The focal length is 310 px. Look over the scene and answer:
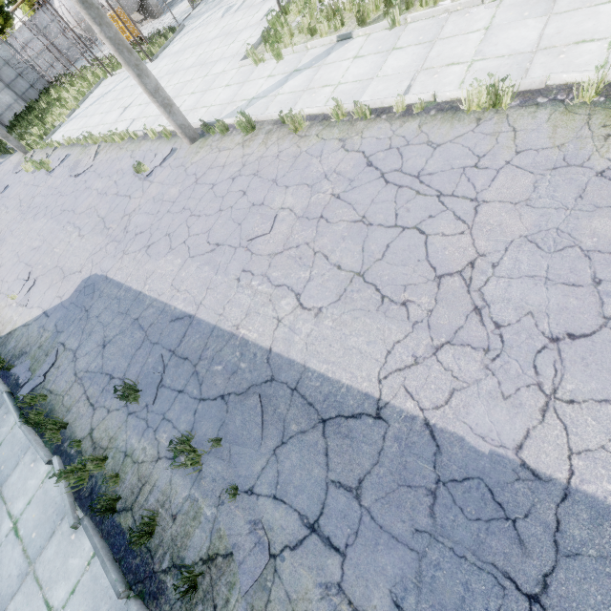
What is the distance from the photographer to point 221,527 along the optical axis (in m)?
3.77

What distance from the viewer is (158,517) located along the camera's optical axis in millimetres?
4160

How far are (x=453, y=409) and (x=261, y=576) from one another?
279 cm

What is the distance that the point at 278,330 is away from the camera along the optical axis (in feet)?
15.7

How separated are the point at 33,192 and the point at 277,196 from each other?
14.7 meters

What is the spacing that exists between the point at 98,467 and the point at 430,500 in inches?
194

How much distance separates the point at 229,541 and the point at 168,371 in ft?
9.28

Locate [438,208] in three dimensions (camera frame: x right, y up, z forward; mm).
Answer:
(2011, 1463, 4613)

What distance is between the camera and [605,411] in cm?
282

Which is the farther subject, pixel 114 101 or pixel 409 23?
pixel 114 101

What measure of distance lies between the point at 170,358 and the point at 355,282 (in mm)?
3550

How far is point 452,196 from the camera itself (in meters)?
4.62

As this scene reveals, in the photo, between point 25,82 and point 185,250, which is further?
point 25,82

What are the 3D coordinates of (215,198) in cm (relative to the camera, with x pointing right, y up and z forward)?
(-218, 260, 739)

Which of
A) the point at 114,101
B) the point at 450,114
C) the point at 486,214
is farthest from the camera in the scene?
the point at 114,101

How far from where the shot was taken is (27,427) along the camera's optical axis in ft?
20.1

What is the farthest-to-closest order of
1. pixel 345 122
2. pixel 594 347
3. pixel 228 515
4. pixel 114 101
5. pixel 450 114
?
pixel 114 101
pixel 345 122
pixel 450 114
pixel 228 515
pixel 594 347

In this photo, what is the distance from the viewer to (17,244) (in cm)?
1177

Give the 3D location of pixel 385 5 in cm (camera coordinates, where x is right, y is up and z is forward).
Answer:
(214, 808, 822)

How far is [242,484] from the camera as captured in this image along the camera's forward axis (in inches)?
154

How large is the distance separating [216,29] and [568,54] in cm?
1547

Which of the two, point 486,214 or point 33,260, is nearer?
point 486,214

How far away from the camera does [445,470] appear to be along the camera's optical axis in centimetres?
312
